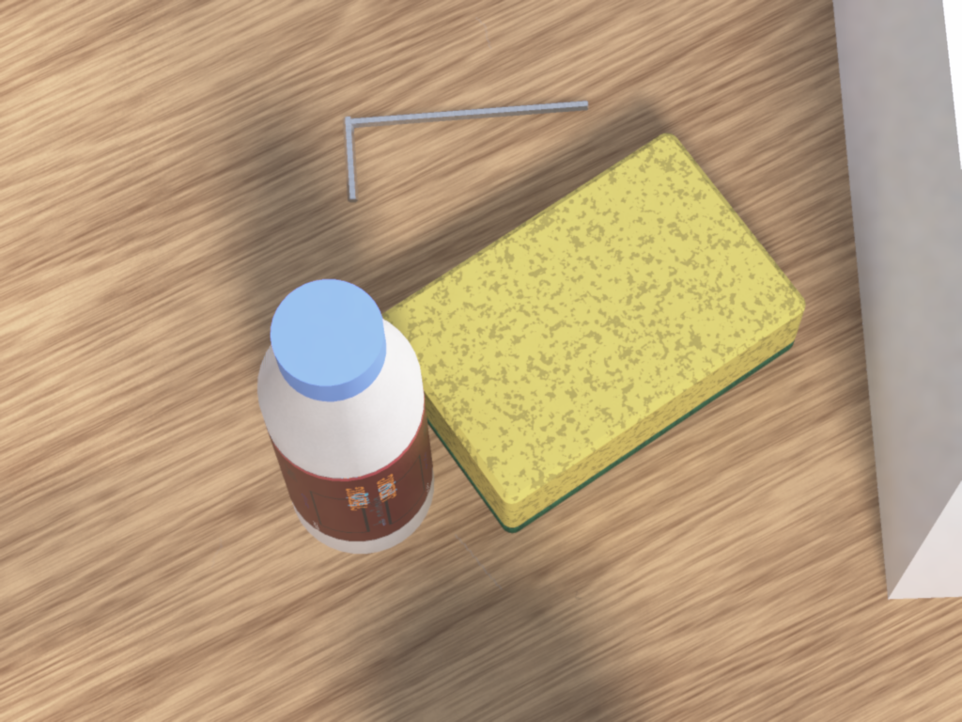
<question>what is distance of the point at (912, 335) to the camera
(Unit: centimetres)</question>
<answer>66.8 centimeters</answer>
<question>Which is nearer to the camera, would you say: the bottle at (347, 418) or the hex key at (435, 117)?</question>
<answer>The bottle</answer>
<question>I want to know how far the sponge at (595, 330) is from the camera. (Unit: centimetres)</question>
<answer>71.9 centimeters</answer>
